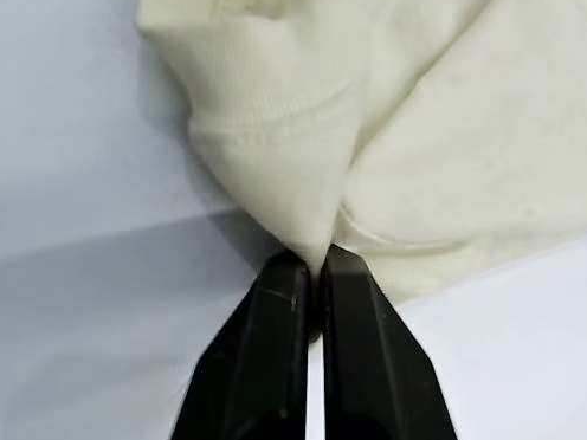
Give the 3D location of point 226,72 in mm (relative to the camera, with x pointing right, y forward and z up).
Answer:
(-13, 71, 28)

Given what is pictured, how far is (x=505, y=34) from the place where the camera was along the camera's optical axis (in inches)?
3.93

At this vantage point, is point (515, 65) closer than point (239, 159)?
No

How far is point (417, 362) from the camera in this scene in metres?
0.060

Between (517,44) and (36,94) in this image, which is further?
(517,44)

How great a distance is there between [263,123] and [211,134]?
0.011 meters

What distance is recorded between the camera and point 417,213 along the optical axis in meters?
0.098

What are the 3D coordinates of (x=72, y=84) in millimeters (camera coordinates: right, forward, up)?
(-45, 78, 28)

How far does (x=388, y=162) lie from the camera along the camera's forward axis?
0.303 feet

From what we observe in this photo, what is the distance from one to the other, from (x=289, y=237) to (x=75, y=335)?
0.178ft

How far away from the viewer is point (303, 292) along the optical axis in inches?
2.75

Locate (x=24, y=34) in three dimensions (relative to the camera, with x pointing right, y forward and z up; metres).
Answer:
(-0.053, 0.075, 0.036)

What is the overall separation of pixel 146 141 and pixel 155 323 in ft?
0.142

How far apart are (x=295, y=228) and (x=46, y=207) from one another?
2.07 inches

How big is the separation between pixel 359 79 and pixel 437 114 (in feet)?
0.085

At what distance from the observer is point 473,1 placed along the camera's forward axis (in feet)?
0.315

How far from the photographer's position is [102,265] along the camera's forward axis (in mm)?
85

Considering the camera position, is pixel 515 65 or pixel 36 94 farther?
pixel 515 65

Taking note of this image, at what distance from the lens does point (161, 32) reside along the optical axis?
0.235 ft

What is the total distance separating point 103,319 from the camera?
86 millimetres
